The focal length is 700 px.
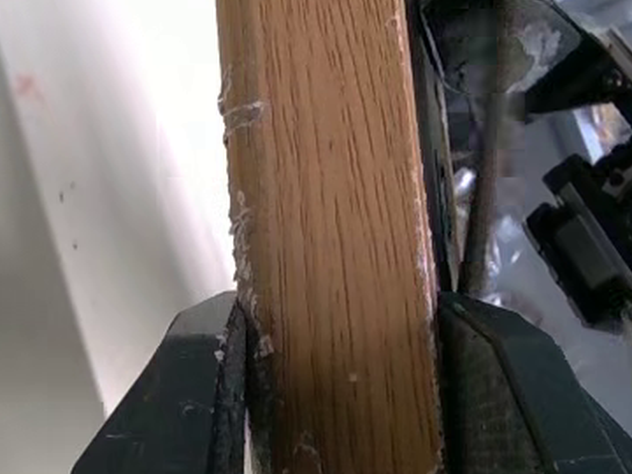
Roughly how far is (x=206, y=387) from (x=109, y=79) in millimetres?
218

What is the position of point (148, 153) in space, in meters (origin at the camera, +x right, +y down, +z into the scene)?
(-0.067, -0.033, 0.275)

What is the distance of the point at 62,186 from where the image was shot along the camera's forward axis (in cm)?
20.7

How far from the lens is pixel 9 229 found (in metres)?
0.179

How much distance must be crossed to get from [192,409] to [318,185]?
0.035 meters

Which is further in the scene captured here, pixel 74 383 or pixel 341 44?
pixel 74 383

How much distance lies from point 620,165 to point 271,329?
4.75 inches

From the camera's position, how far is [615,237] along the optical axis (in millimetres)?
171

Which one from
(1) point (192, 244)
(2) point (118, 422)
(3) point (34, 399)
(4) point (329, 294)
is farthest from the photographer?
(1) point (192, 244)

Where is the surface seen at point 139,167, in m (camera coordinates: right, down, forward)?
(-0.068, -0.026, 0.263)

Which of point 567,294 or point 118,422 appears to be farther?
point 567,294

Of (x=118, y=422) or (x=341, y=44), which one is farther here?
(x=341, y=44)

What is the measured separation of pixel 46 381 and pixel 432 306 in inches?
4.78

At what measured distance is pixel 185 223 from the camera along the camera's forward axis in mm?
285

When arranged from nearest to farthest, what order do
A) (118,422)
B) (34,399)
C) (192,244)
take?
(118,422) → (34,399) → (192,244)

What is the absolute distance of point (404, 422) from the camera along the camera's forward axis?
0.277 ft

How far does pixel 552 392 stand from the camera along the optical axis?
0.069 meters

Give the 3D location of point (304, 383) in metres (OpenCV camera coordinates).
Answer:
(-0.001, 0.018, 0.086)

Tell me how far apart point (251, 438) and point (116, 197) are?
0.165 m

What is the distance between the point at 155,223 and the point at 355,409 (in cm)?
18.7

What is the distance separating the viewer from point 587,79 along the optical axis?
17.8cm

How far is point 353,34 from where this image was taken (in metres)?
0.095

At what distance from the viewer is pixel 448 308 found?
0.294 feet
